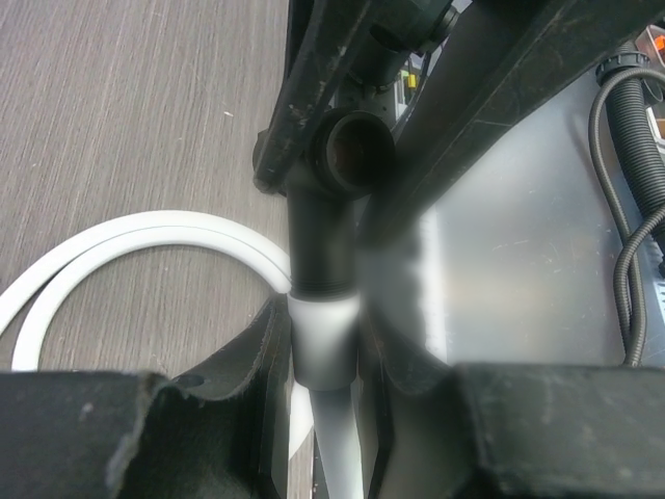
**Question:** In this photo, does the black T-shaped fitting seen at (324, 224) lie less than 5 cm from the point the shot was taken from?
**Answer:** no

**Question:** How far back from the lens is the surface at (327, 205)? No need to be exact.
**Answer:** It's 11 cm away.

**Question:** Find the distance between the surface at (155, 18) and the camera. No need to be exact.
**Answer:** Roughly 39 cm from the viewpoint.

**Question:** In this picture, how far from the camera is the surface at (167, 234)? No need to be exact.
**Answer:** Close to 32 cm.

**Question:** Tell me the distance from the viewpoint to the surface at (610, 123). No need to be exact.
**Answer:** 61 cm.

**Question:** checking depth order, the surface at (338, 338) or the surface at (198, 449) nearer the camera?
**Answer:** Going with the surface at (198, 449).

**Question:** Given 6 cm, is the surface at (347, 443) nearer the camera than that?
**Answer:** no

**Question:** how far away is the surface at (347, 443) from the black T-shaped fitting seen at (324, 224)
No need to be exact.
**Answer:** Roughly 8 cm.

